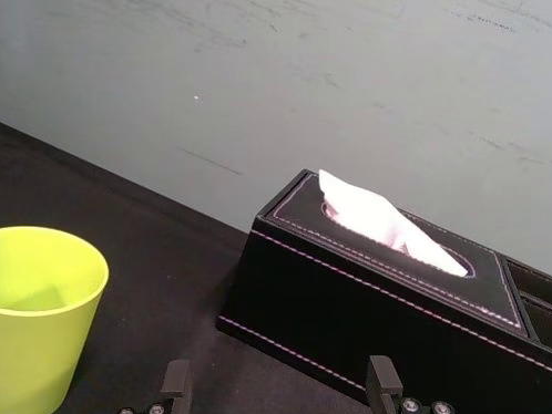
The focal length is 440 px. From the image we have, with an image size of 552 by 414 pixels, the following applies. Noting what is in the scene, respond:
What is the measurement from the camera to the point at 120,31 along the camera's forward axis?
695 mm

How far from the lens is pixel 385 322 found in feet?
0.87

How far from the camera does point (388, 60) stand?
23.49 inches

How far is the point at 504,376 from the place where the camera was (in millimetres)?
253

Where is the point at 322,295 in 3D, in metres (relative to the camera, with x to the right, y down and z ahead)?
(0.029, 0.055, 0.272)

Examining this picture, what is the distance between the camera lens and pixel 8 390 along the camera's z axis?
0.18 m

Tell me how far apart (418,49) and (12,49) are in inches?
26.62

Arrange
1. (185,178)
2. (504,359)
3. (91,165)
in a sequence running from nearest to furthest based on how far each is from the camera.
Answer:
(504,359) < (91,165) < (185,178)

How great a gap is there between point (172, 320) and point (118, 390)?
0.07m

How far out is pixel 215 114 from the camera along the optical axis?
2.266 feet

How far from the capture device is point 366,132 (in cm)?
63.2

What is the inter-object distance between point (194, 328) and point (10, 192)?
0.21m

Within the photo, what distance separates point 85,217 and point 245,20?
1.302 feet

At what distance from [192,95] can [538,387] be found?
23.41 inches

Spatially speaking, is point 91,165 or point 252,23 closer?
point 91,165

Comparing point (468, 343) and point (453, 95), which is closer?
point (468, 343)

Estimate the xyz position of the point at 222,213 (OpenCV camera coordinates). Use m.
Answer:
(-0.092, 0.011, 0.743)

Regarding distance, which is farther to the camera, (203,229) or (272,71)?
(272,71)

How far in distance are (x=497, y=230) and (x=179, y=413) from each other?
58.5 cm

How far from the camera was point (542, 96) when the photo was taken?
55.8 cm

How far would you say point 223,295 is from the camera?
0.34 m

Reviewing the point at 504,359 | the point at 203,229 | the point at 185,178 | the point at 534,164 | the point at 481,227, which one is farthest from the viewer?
the point at 185,178

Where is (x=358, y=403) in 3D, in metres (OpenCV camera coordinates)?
(0.056, 0.133, 0.289)
